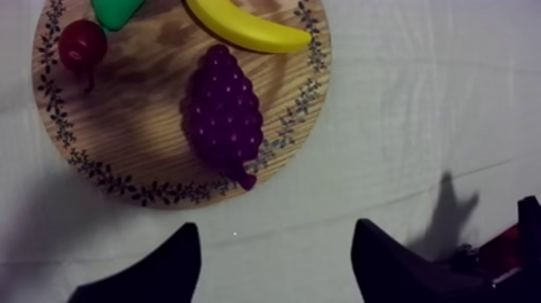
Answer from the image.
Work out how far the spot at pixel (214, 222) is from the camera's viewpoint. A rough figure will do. About 333mm from the camera.
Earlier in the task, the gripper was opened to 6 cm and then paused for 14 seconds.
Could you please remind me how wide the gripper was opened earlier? 6 cm
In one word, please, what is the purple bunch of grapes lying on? Board
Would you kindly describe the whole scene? A round wooden board with a dark leafy border sits on a pale cloth. On it are a purple bunch of grapes, a yellow banana, a small red fruit and a green item that is partly out of view. Dark gripper fingers reach in from the bottom edge.
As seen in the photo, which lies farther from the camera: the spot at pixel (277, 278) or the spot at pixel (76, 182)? The spot at pixel (277, 278) is deeper.
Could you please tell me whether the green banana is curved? The banana is curved, but it is yellow rather than green.
